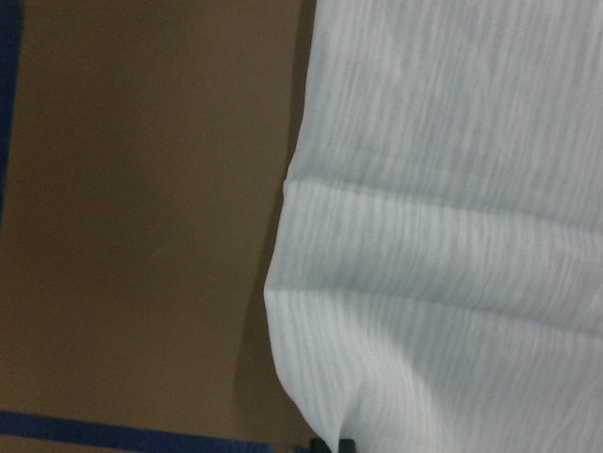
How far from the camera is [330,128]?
0.543 ft

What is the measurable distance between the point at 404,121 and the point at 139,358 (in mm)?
137

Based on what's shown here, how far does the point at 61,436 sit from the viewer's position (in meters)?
0.172

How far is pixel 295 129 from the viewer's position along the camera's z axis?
0.167m

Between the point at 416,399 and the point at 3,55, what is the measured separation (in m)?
0.203

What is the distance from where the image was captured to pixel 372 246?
16.6 centimetres

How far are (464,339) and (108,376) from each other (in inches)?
5.56

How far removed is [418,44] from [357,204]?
2.52 inches

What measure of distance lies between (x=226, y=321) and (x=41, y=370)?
7.4cm

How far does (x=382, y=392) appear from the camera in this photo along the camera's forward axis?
0.533 feet

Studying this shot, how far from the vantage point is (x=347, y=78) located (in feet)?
0.540

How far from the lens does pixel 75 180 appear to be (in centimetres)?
16.5

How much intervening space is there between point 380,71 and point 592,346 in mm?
140

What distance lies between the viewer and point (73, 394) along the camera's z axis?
171 millimetres

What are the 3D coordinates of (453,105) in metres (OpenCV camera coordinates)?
(0.058, -0.047, 0.167)

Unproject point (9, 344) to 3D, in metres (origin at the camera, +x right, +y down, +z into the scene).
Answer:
(-0.113, 0.045, 0.169)

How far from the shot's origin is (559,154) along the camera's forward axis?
0.555 ft

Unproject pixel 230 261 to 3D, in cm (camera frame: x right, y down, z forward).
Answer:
(-2.8, 1.3, 16.9)
